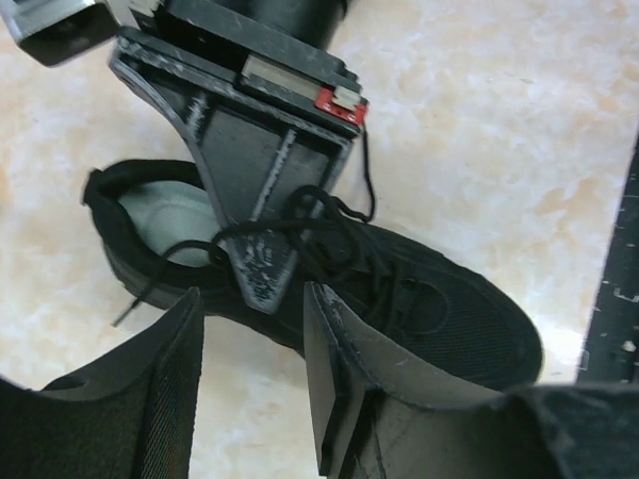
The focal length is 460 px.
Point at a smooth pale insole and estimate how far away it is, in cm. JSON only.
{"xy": [167, 207], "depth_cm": 30.1}
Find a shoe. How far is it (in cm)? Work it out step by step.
Location: (419, 297)
Endpoints: (97, 228), (523, 312)
Size in pixels = sqrt((523 - 97)^2 + (312 - 228)^2) = 434 px
Actual size: about 24.1 cm
Depth = focal length * actual size / size in pixels = 460 * 24.1 / 434 = 25.5 cm
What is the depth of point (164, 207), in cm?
30.1
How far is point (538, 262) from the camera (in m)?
0.318
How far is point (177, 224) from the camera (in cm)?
29.9
